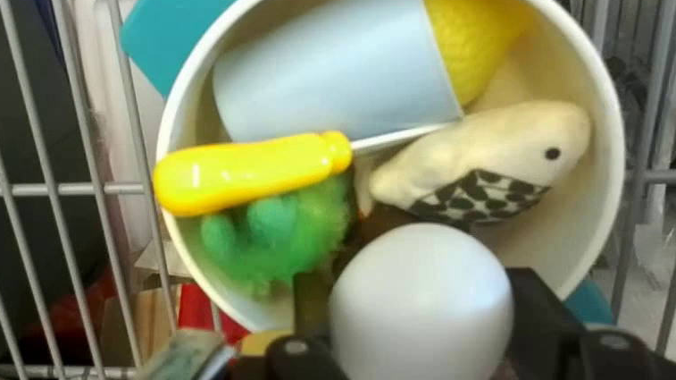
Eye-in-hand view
Would it be a mistake to describe the yellow handle as being to the right of the pale toy in this photo? Format: JSON

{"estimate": "yes"}

Which way do you tap the pale toy, left or right in this view, to close the gap between it and the pale-blue cup? Format: JSON

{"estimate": "left"}

If the ball and the yellow handle swapped places, would the ball end up farther left in the picture? Format: JSON

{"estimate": "yes"}

When handing tools across in bottom-to-top image order, which of the ball or the pale-blue cup passes over last? Format: JSON

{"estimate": "the pale-blue cup"}

